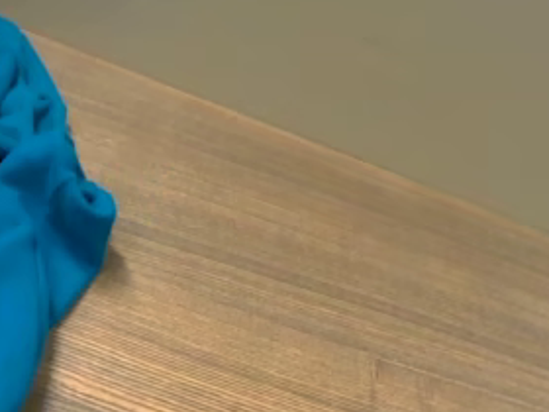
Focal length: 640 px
(1) Range to the point at (159, 273)?
a. 0.750m
b. 0.385m
Solution: b
(2) Range to the point at (534, 187)?
a. 0.325m
b. 0.619m
c. 0.171m
Solution: b
(3) Range to the point at (97, 397)?
a. 0.297m
b. 0.157m
Solution: a
(4) Range to the point at (197, 393)?
a. 0.146m
b. 0.319m
Solution: b
(5) Range to the point at (28, 389)?
a. 0.267m
b. 0.572m
c. 0.058m
d. 0.125m
Solution: a
(6) Range to the point at (63, 369)?
a. 0.145m
b. 0.303m
Solution: b
(7) How far away does the point at (391, 403) sit from the point where this was shot?
a. 0.712m
b. 0.360m
Solution: b
